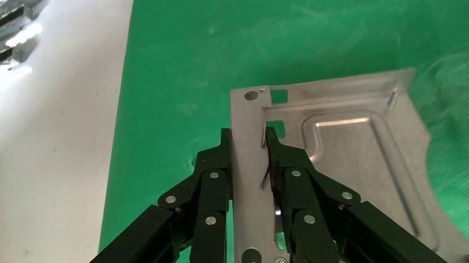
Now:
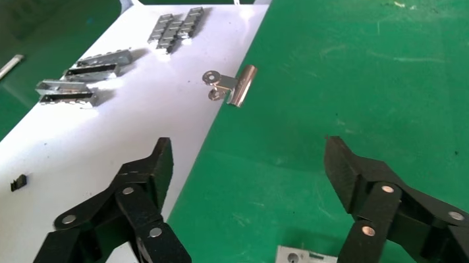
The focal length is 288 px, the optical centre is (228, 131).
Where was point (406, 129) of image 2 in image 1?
out of view
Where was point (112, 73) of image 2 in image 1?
[25, 18]
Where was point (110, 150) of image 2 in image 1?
[56, 100]
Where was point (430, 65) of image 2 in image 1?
out of view
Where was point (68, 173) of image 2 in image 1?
[24, 138]
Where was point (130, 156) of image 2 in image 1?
[77, 98]
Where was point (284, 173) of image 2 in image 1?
[220, 41]
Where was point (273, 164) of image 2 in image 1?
[205, 36]
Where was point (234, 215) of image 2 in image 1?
[178, 105]
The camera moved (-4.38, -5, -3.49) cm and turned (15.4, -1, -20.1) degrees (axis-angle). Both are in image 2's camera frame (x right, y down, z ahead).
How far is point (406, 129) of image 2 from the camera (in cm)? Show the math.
In image 1: out of view, so can't triangulate
Depth by eye ~ 29.6 cm
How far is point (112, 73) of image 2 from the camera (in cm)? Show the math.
In image 1: (25, 18)
Lens distortion: small
Without the rotation = (25, 18) rotated by (-15.4, 1, 20.1) degrees = (83, 46)
Parallax in x = 83 - 112 = -29 px
Pixels from centre = 83 - 228 = -145 px
Depth = (focal length * move right - pixels from centre * move ahead) / parallax = (288 * (-4.38) - (-145) * (-3.49)) / (-29) = (-1261.44 - 506.05) / (-29) = -1767.49 / (-29) = 60.9 cm
